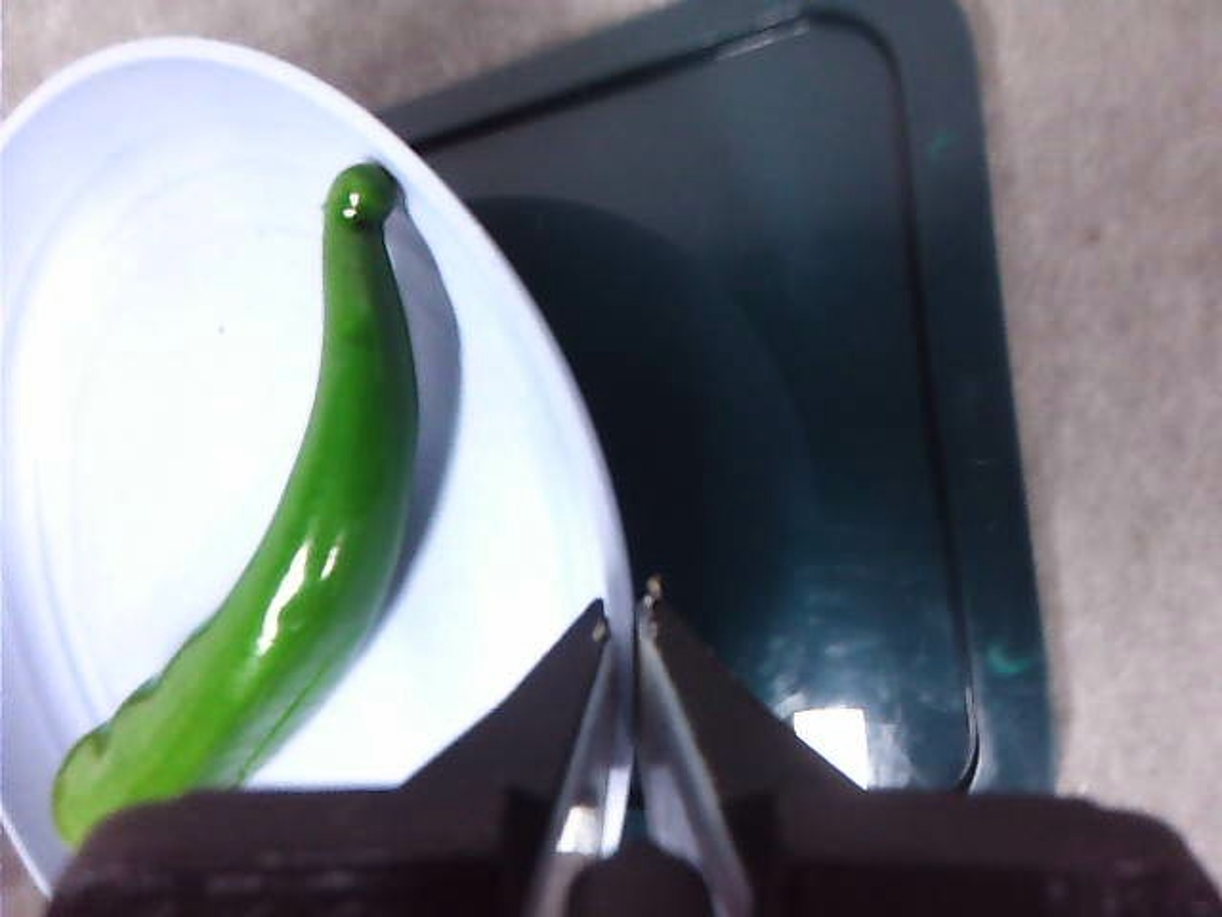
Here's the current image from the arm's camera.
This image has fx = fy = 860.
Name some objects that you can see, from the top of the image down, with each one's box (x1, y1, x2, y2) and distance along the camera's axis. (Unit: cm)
dark green tray: [386, 0, 1052, 789], 16.4 cm
green chili pepper: [53, 164, 418, 844], 15.0 cm

